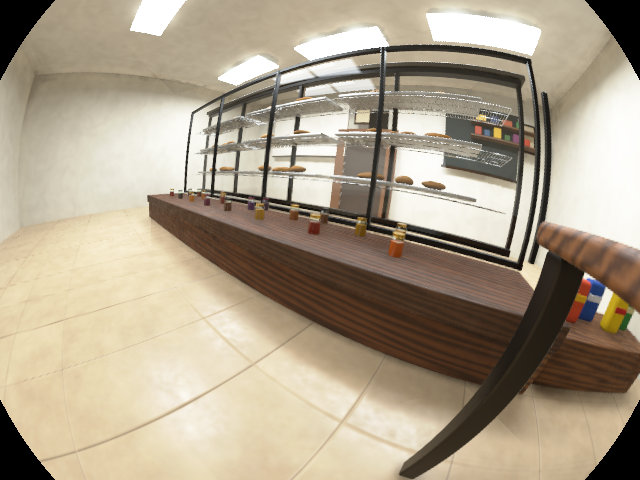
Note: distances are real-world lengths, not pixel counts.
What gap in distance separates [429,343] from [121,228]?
3949 millimetres

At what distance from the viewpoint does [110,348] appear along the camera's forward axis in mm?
590

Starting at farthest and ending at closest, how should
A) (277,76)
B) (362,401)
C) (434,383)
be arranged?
1. (277,76)
2. (434,383)
3. (362,401)

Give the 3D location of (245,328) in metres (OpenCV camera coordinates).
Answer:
(-0.398, 0.473, 1.039)

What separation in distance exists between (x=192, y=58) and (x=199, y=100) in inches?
73.01

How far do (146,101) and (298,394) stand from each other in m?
6.535

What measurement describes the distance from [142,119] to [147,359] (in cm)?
586.2

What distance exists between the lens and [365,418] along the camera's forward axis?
59.0cm

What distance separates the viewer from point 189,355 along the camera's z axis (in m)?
0.759

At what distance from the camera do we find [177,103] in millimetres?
4115

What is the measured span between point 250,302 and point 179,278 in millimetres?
660

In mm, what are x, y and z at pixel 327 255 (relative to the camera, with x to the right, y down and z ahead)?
(36, 75, 1035)

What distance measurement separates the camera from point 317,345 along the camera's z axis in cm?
99.2

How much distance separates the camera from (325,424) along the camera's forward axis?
1.846ft

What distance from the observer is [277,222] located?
5.461ft

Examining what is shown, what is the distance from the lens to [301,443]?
47.8 cm

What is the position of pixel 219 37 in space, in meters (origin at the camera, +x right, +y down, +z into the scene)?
(-1.834, -3.695, 2.370)

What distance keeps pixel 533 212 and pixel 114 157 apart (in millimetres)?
7020

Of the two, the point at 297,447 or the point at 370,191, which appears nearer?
the point at 297,447

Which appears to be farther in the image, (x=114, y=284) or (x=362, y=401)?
(x=114, y=284)

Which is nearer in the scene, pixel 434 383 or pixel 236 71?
pixel 434 383

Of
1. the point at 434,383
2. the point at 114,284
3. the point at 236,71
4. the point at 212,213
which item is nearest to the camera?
the point at 434,383

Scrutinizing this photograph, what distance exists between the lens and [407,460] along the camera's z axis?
37.3 cm
